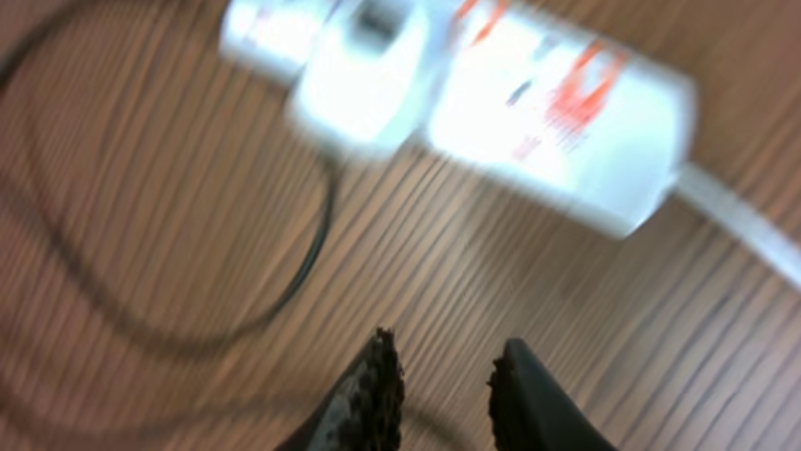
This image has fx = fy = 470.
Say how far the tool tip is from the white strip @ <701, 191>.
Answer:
about 6.5 in
